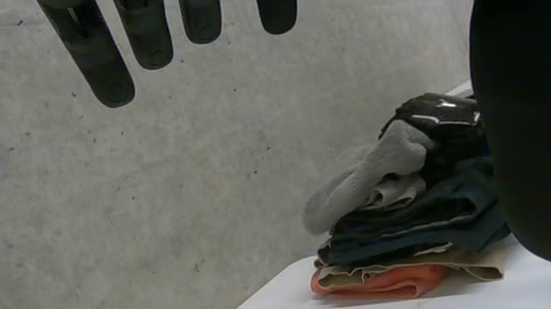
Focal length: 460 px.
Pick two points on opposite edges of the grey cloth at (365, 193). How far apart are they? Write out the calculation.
Actual span ~ 18.8 cm
Edge pixels: (323, 232), (428, 137)
Span in the image = sqrt((428 - 323)**2 + (232 - 137)**2) = 142 px
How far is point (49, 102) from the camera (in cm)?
67.2
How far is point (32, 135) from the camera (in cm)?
64.4
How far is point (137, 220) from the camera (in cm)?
73.7
